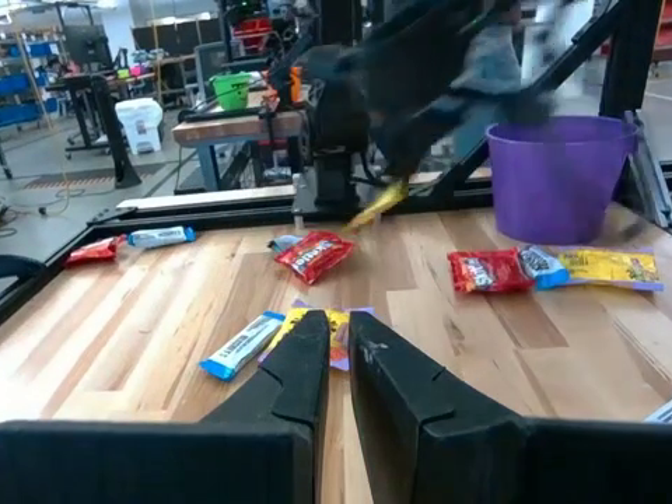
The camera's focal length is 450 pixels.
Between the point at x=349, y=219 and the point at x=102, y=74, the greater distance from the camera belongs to the point at x=102, y=74.
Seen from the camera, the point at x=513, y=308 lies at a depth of 16.4 inches.
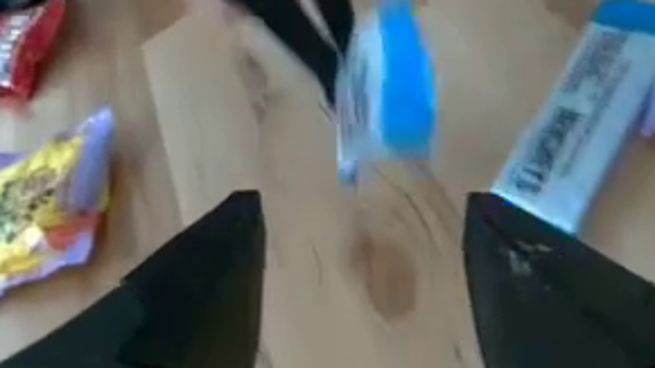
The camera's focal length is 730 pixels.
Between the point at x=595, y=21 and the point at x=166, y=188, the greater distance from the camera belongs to the point at x=166, y=188.
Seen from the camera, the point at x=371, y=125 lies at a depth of 6.9 inches.
